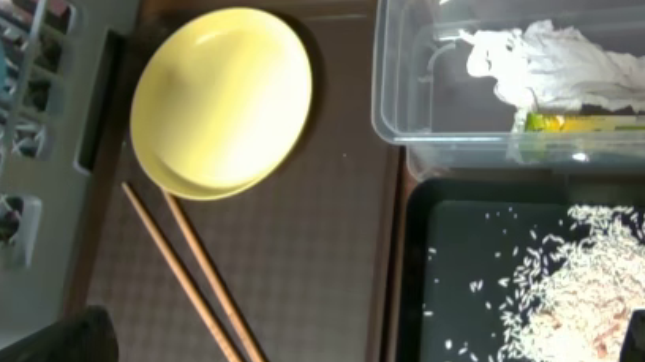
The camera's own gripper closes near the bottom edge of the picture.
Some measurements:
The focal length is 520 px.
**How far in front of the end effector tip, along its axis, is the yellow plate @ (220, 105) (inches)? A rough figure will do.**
The yellow plate @ (220, 105) is 15 in ahead.

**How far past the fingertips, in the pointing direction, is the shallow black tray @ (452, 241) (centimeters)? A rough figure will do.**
Estimated 26 cm.

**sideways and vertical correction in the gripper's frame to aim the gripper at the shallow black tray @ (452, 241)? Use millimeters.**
You'd move 67 mm right and 144 mm down.

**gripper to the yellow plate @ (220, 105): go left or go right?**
From what I can see, left.

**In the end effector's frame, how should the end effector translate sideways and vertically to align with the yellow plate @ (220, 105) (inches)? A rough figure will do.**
It's 5 in left and 3 in down in the gripper's frame.

